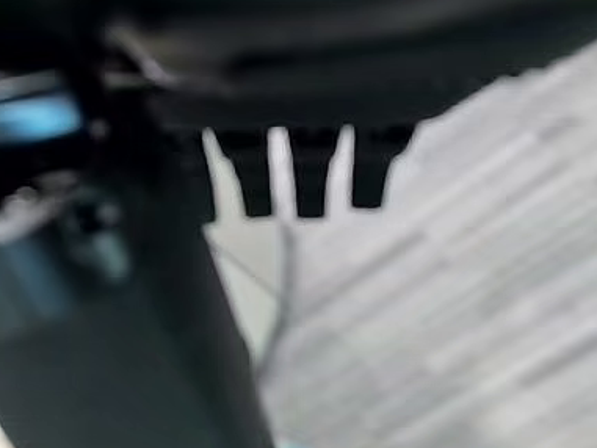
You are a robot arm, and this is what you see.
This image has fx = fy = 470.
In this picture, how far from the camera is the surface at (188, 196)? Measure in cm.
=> 7.5
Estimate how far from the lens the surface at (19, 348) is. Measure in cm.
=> 6.1
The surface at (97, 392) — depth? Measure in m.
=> 0.067
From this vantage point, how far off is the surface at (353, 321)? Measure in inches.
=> 33.7
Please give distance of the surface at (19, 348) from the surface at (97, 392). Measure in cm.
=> 1.2
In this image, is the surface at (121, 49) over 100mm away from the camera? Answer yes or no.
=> No.
